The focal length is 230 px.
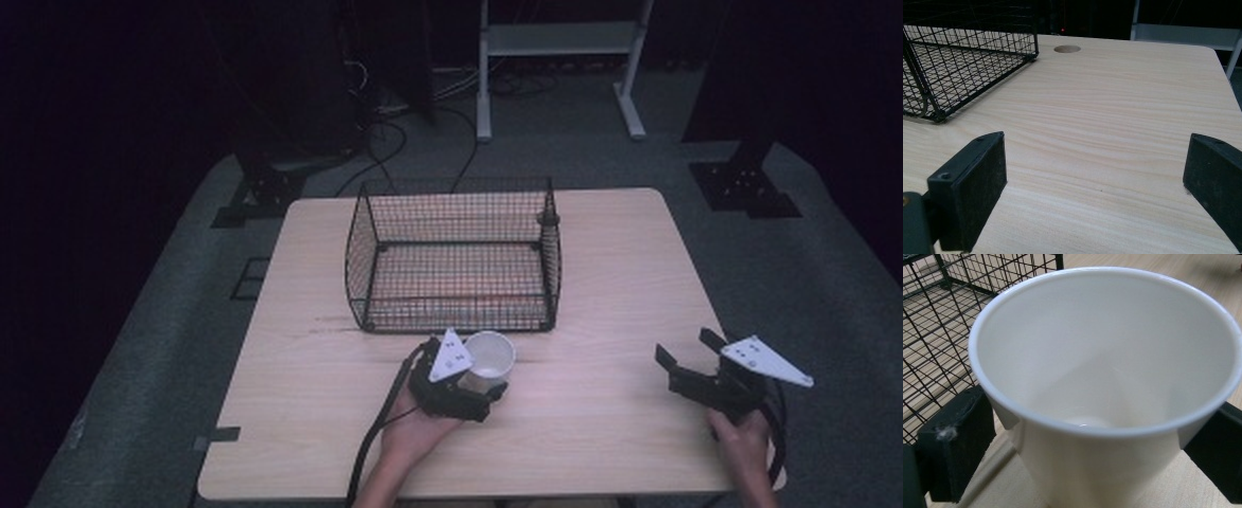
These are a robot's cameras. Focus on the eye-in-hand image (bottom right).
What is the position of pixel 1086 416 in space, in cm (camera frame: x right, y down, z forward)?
(0.8, 2.0, 13.3)

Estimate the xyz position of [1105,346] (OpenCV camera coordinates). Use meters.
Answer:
(0.014, -0.015, 0.099)

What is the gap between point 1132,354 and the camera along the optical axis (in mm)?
95

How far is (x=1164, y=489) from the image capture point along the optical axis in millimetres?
130

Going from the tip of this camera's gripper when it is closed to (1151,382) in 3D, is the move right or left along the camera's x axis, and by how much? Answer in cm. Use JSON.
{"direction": "right", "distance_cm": 2.7}

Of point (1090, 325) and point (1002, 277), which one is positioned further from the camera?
point (1002, 277)

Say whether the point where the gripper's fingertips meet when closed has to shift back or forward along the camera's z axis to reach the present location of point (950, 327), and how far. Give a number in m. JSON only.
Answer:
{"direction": "forward", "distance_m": 0.126}

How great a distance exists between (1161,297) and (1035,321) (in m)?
0.045

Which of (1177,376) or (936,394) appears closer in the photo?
(1177,376)

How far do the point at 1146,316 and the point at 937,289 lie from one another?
1.023 feet

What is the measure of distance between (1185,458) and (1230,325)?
106 mm

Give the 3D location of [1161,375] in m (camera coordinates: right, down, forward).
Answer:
(0.034, -0.002, 0.088)

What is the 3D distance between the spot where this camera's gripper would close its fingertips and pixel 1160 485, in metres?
0.071

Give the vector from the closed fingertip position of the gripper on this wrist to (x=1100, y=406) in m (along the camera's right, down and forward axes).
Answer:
(0.011, 0.006, 0.010)

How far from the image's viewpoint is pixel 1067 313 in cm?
9.0

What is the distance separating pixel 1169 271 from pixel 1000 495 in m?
0.337

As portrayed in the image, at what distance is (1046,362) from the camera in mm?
98

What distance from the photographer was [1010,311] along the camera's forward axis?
0.075 meters

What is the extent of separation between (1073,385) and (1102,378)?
1.5 centimetres

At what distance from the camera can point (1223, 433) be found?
0.230 ft

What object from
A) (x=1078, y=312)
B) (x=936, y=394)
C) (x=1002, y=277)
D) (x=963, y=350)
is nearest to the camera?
(x=1078, y=312)

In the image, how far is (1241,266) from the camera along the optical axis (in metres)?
0.306

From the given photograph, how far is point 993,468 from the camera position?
0.138 m

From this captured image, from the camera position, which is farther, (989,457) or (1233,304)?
(1233,304)

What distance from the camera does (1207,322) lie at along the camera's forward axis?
0.067m

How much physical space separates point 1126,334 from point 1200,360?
3.1 cm

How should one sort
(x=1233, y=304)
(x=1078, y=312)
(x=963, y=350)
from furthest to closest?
(x=1233, y=304)
(x=963, y=350)
(x=1078, y=312)
